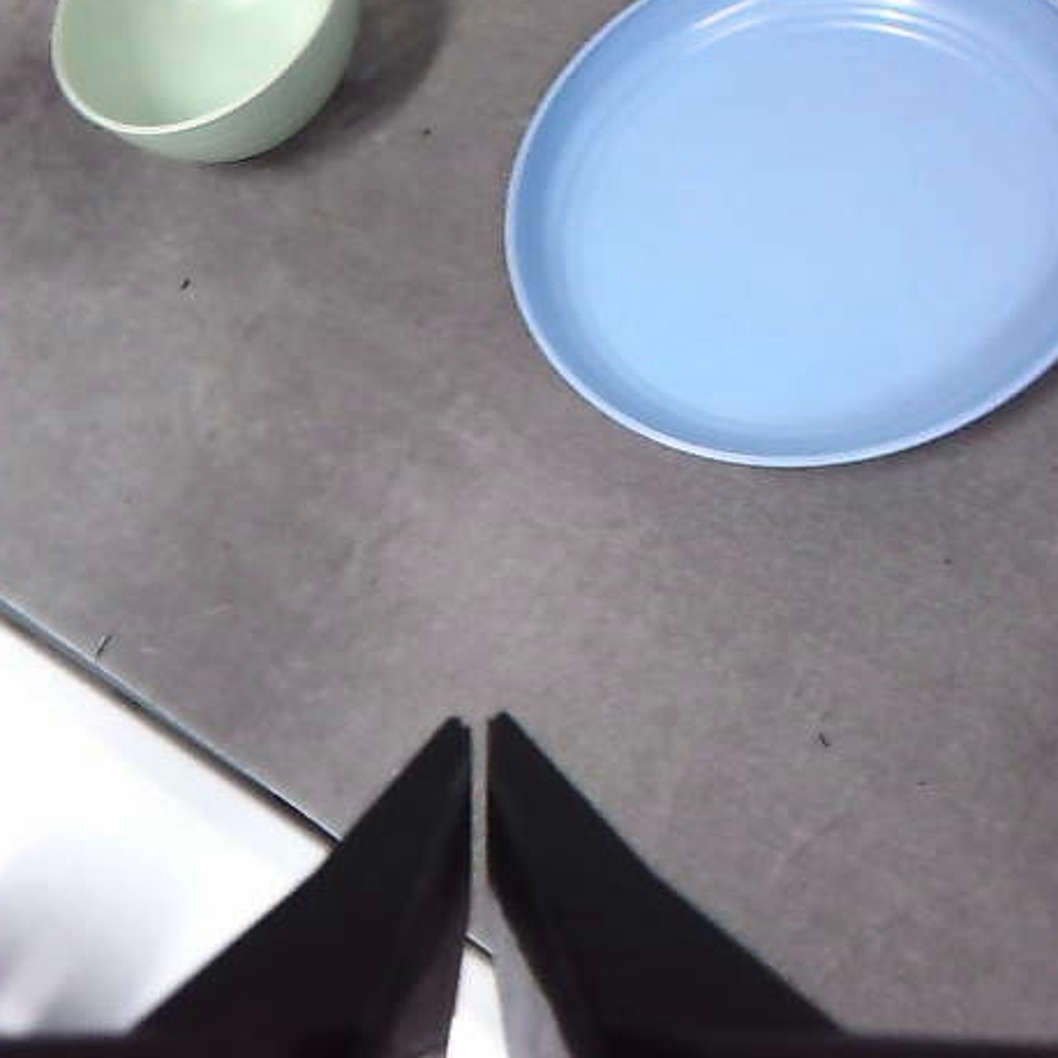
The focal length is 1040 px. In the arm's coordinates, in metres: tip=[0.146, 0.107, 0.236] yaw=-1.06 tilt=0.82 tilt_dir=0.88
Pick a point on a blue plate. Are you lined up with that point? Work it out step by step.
Blue plate: at (821, 202)
Going straight down, the gripper lands at: (733, 855)
Offset right in the image ~ 0.049 m
Offset up in the image ~ 0.216 m
Image right, in the arm's axes = (cos(yaw), sin(yaw)) = (cos(-1.06), sin(-1.06)) = (0.489, -0.872)
Image up, in the arm's axes = (-sin(yaw), cos(yaw)) = (0.872, 0.489)
Move = offset right * image right + offset up * image up = 0.049 * (0.489, -0.872) + 0.216 * (0.872, 0.489) = (0.212, 0.063) m
Goal = tip + move = (0.146, 0.107) + (0.212, 0.063) = (0.358, 0.170) m
Length of the move = sqrt(0.212**2 + 0.063**2) = 0.221 m
Lined up (within 0.02 m)? 0.221 >= 0.02, so no
